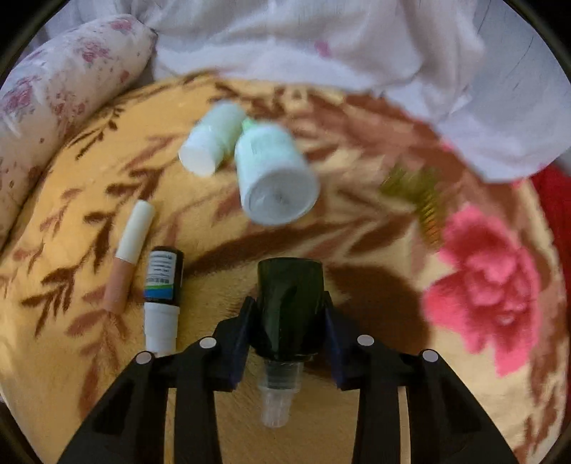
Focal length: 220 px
**Question:** Depth to the surface at (348,83), please. I need it in cm.
**Answer:** approximately 25.8 cm

**Question:** How far does the camera sit from the surface at (228,107)? I need it in cm.
**Answer:** approximately 16.8 cm

**Question:** From where this photo was taken, how far away is the surface at (189,208)? I need it in cm.
**Answer:** approximately 15.2 cm

